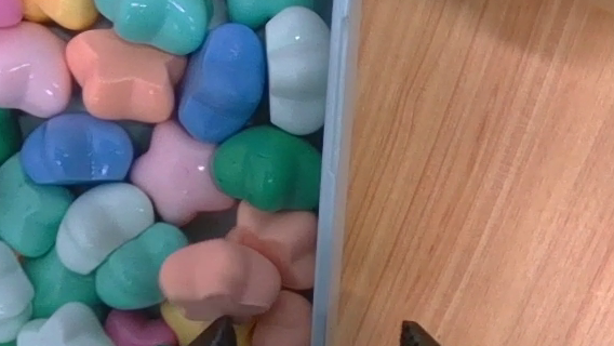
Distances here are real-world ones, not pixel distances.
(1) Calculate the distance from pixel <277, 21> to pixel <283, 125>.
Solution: 2.0 centimetres
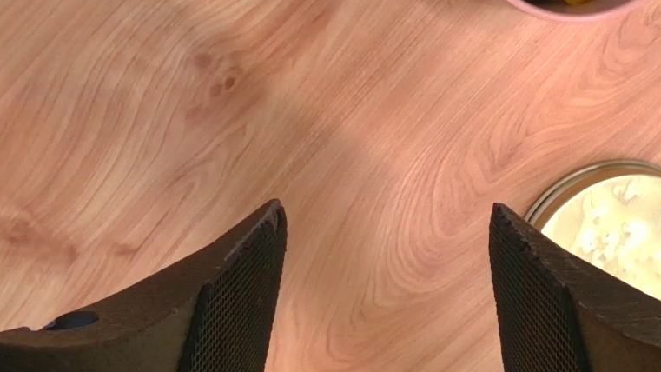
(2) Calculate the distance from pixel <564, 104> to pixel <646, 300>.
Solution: 14.0 centimetres
